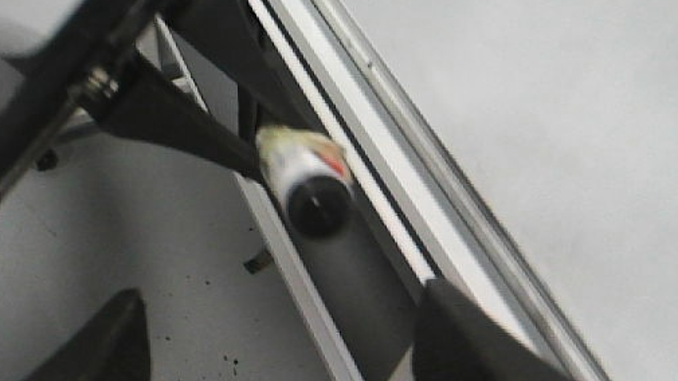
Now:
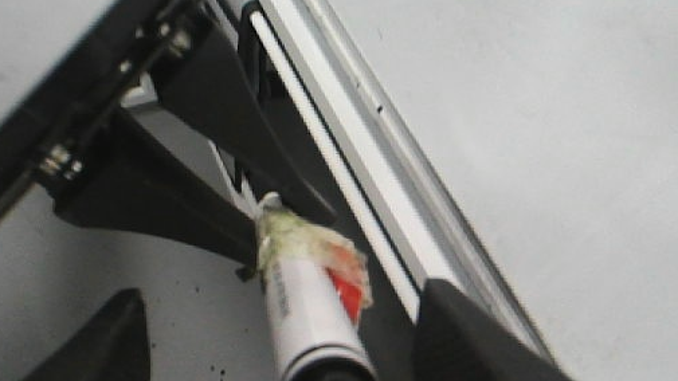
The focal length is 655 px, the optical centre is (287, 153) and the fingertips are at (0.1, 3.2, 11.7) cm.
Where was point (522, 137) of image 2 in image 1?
[490, 67]
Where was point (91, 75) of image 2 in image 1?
[123, 4]
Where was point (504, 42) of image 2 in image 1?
out of view
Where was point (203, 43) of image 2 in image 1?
out of view
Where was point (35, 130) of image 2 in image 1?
[86, 44]
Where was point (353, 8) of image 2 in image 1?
out of view
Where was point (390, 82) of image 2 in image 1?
[377, 37]
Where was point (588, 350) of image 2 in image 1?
[556, 252]
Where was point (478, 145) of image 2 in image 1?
[454, 81]
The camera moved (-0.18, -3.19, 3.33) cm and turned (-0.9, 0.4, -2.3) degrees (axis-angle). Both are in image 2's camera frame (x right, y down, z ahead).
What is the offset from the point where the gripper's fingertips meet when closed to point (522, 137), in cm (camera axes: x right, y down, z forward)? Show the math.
In image 1: (490, 67)
Lens distortion: small
With the camera's turn undone = (490, 67) rotated by (0.9, -0.4, 2.3) degrees = (489, 65)
Disparity in y = 65 - 137 = -72 px
Pixels from centre = 65 - 153 = -88 px
Depth = (focal length * move down - pixels from centre * move ahead) / disparity = (655 * (-3.19) - (-88) * 3.33) / (-72) = (-2089.45 - (-293.04)) / (-72) = -1796.41 / (-72) = 25.0 cm
Right of the camera = (x - centre x) * depth / focal length = (522 - 287) * 25.0 / 655 = 9.0 cm
Down from the camera = (y - centre y) * depth / focal length = (137 - 153) * 25.0 / 655 = -0.6 cm
From the fingertips = (right, down, depth) - fingertips = (9.0, -0.6, 25.0) - (0.1, 3.2, 11.7) = (8.9, -3.8, 13.3) cm
Between the fingers? no
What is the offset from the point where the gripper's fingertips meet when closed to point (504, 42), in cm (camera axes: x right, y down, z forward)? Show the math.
In image 1: out of view, so can't triangulate
Depth by eye ~ 23.5 cm
Right of the camera = (x - centre x) * depth / focal length = (504 - 287) * 23.5 / 655 = 7.8 cm
Down from the camera = (y - centre y) * depth / focal length = (42 - 153) * 23.5 / 655 = -4.0 cm
From the fingertips = (right, down, depth) - fingertips = (7.8, -4.0, 23.5) - (0.1, 3.2, 11.7) = (7.7, -7.2, 11.8) cm
Between the fingers? no
